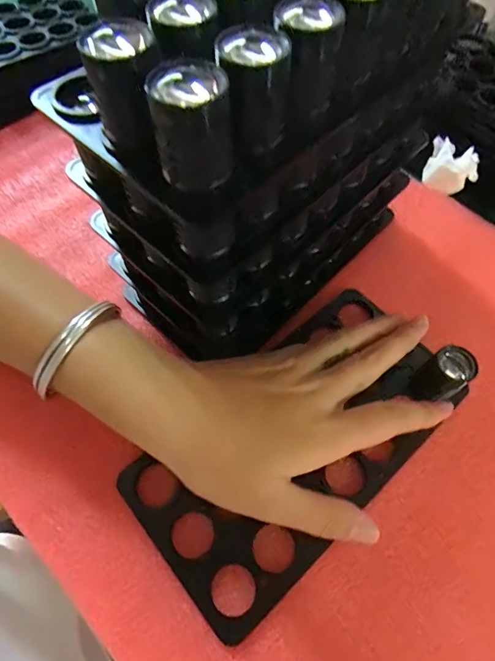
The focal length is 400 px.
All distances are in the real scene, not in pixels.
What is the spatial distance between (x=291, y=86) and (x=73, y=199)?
242 millimetres

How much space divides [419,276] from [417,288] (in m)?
0.011

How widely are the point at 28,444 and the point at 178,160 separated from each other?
0.187 m

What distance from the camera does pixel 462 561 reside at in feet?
0.683

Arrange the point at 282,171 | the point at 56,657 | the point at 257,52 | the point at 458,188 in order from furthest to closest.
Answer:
the point at 458,188 > the point at 56,657 > the point at 282,171 > the point at 257,52

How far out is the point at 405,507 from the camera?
219 mm

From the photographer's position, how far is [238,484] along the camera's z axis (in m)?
0.185

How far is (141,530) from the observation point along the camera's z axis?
8.47 inches

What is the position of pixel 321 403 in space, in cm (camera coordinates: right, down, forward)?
(3.8, 3.7, 20.4)

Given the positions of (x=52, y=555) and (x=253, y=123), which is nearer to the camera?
(x=253, y=123)

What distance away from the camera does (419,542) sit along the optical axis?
0.695 ft

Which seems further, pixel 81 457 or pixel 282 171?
pixel 81 457

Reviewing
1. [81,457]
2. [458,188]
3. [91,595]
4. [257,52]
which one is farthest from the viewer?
[458,188]

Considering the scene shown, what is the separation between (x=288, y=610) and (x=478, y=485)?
0.124m

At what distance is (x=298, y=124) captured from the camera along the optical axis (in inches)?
5.96

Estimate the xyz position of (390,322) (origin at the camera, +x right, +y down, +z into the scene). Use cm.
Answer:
(8.4, -0.5, 23.6)

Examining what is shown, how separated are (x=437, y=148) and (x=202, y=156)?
0.953 ft

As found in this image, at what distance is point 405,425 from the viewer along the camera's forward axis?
0.207 metres

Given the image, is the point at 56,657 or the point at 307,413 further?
the point at 56,657

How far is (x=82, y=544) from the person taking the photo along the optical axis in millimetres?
208

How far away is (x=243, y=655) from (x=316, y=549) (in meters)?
0.057

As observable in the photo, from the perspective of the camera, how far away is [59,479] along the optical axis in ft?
0.727

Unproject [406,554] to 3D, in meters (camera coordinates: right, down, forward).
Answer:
(0.083, 0.117, 0.209)
